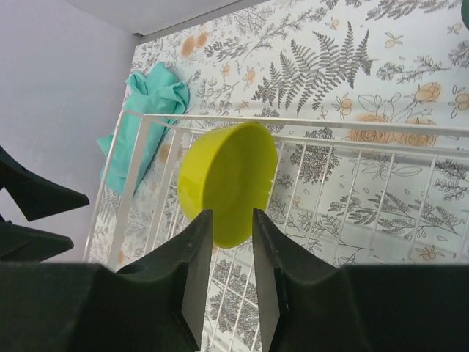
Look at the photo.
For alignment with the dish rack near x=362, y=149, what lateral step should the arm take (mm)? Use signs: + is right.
125
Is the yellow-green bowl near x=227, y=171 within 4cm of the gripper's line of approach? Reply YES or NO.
NO.
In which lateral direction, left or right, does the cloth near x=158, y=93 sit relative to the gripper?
left
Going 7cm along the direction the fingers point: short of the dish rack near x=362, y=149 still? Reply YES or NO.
YES.
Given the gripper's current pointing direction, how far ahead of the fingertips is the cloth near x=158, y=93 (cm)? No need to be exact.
34
